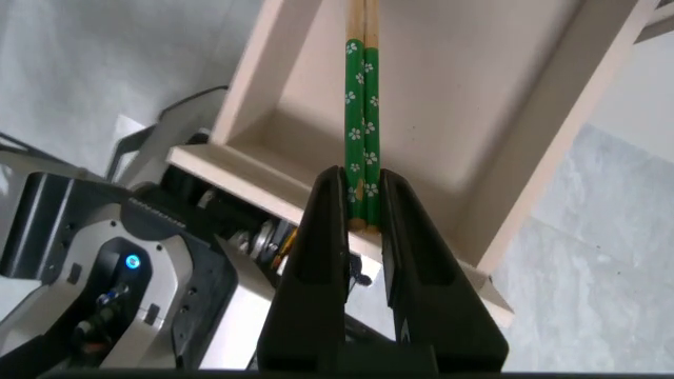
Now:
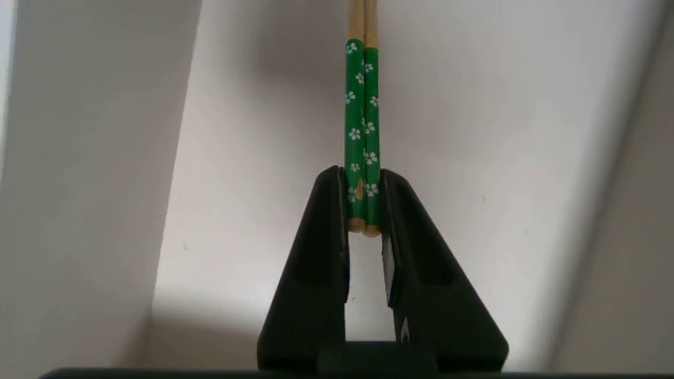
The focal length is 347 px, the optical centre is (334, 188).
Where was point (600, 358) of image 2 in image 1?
[491, 170]
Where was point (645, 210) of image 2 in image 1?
[531, 98]
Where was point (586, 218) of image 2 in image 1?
[507, 105]
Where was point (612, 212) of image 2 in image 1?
[520, 103]
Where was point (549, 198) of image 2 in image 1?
[490, 90]
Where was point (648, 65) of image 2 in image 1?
[558, 28]
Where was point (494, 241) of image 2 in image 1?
[456, 107]
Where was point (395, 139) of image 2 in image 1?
[417, 40]
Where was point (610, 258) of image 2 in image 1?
[512, 125]
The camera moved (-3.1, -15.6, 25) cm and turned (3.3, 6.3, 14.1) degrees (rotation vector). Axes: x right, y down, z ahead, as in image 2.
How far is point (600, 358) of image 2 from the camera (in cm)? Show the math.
Same point in image 1: (491, 170)
Lens distortion: small
Corrected for the turn = (491, 170) rotated by (-3.3, -6.3, -14.1) degrees = (441, 159)
Shift in y = 159 − 358 = -199 px
Pixels from centre = 159 − 188 = -29 px
Depth = (focal length × move down − pixels from centre × move ahead) ÷ shift = (347 × (-15.6) − (-29) × 25) ÷ (-199) = (-5413.2 − (-725)) ÷ (-199) = -4688.2 ÷ (-199) = 23.6 cm
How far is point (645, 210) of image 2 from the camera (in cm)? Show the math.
Same point in image 1: (531, 98)
Lens distortion: small
Corrected for the turn = (531, 98) rotated by (-3.3, -6.3, -14.1) degrees = (458, 85)
Shift in x = 458 − 645 = -187 px
Pixels from centre = 458 − 334 = 124 px
Depth = (focal length × move right − pixels from centre × move ahead) ÷ shift = (347 × (-3.1) − 124 × 25) ÷ (-187) = (-1075.7 − 3100) ÷ (-187) = -4175.7 ÷ (-187) = 22.3 cm
